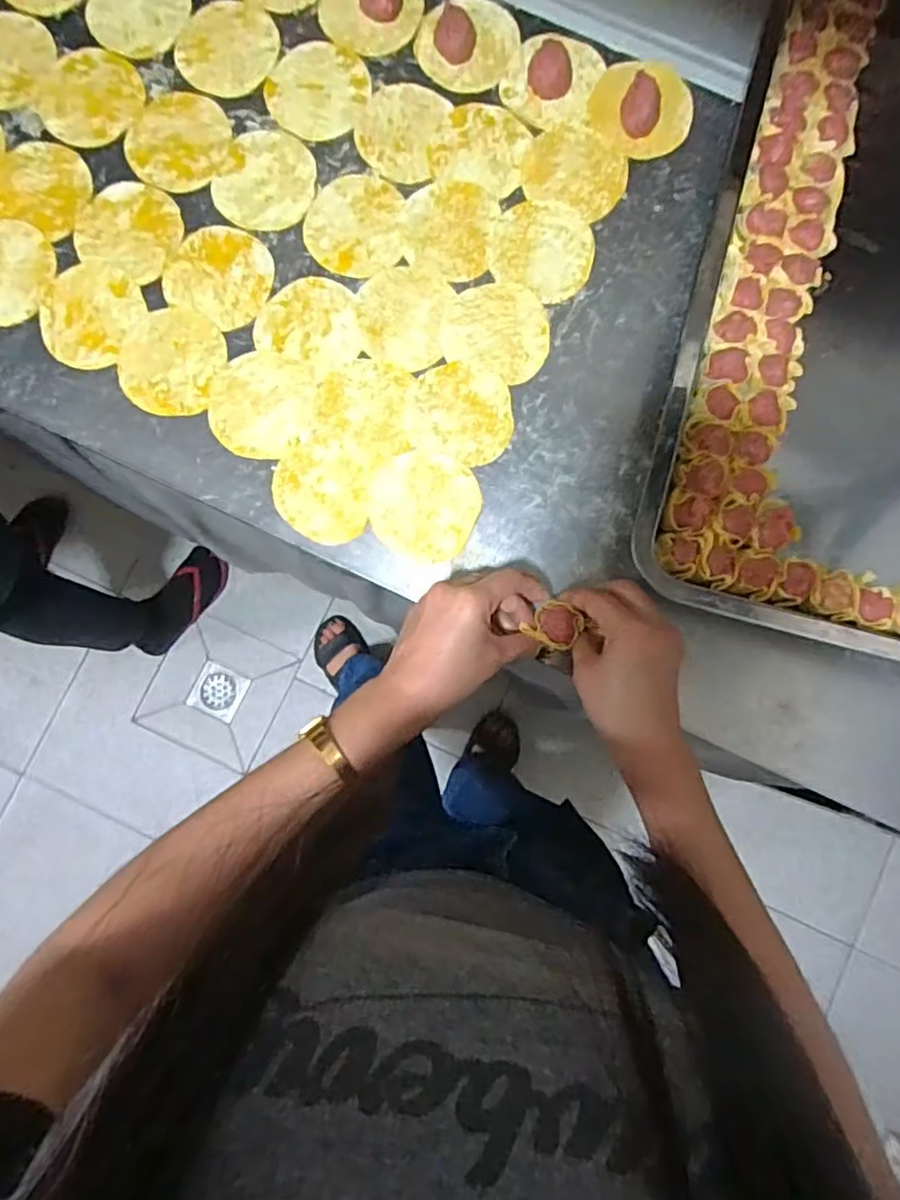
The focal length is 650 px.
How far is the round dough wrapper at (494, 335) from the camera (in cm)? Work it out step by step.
Endpoints: (439, 335), (550, 335)
Real span ≈ 8.7 cm
Span in pixels = 550 - 439 = 111 px
Distance = focal length · real span / span in pixels = 650 · 8.7 / 111 = 50.9 cm
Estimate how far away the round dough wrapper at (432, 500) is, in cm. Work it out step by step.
Endpoints: (427, 450), (427, 565)
Real span ≈ 8.7 cm
Span in pixels = 565 - 450 = 115 px
Distance = focal length · real span / span in pixels = 650 · 8.7 / 115 = 49.2 cm
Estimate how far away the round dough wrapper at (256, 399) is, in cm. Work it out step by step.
Endpoints: (262, 351), (262, 461)
Real span ≈ 8.5 cm
Span in pixels = 461 - 351 = 110 px
Distance = focal length · real span / span in pixels = 650 · 8.5 / 110 = 50.2 cm
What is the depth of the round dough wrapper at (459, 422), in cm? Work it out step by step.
Endpoints: (404, 415), (513, 415)
Real span ≈ 8.4 cm
Span in pixels = 513 - 404 = 109 px
Distance = focal length · real span / span in pixels = 650 · 8.4 / 109 = 50.1 cm
